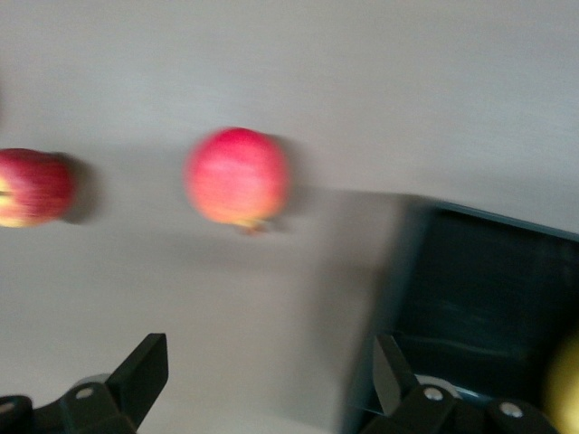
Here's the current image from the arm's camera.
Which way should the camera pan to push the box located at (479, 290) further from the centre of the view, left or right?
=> left
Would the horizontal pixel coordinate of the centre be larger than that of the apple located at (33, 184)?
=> yes
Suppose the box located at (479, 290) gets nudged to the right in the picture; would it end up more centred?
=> no
